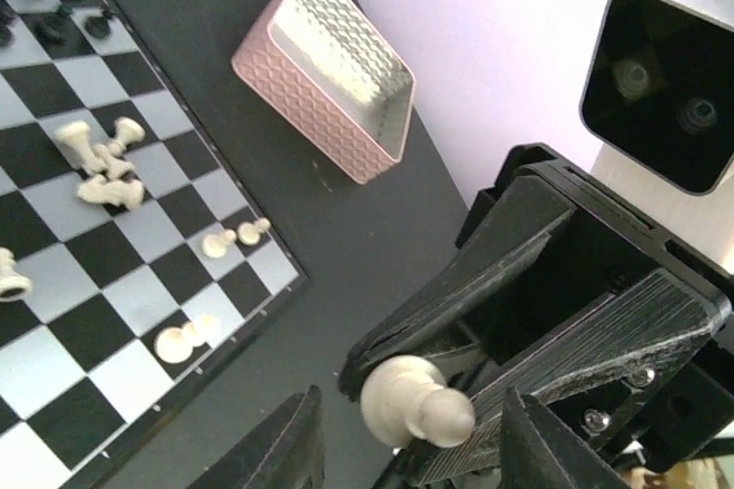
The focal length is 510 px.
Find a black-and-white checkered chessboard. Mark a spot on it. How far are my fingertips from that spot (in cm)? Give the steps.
Where the fingertips would meet: at (414, 420), depth ≈ 9.6 cm
Black-and-white checkered chessboard: at (86, 391), depth ≈ 24.5 cm
Ahead = object depth - fingertip depth = 24.5 - 9.6 = 14.9 cm
Right of the fingertips ≈ -16.0 cm
Down from the fingertips ≈ 3.8 cm
Distance = sqrt(ahead^2 + right^2 + down^2) = sqrt(14.9^2 + (-16.0)^2 + 3.8^2) = 22.2 cm
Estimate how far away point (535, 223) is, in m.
0.137
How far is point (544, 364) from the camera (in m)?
0.112
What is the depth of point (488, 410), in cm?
10.5
